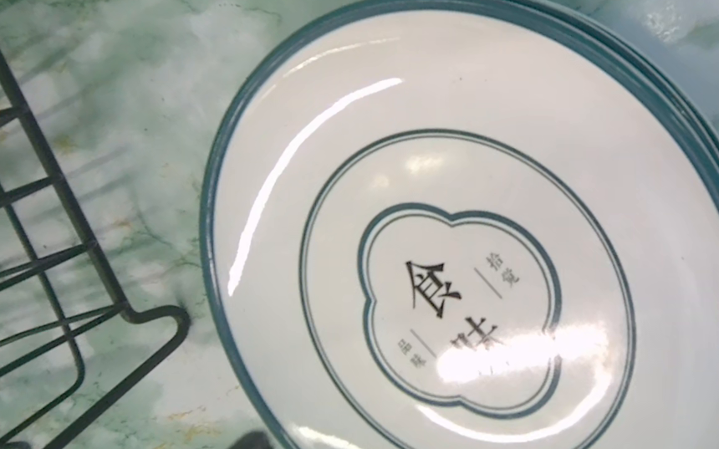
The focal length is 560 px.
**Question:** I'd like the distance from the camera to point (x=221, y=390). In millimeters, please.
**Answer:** 307 millimeters

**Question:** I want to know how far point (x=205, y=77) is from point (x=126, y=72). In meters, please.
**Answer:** 0.039 meters

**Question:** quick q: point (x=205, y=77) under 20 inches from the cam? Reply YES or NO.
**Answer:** YES

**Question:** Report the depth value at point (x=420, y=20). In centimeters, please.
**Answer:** 14.2 centimeters

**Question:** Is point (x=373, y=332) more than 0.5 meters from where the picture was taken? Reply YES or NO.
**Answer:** NO

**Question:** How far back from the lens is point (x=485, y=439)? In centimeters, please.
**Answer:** 19.8 centimeters

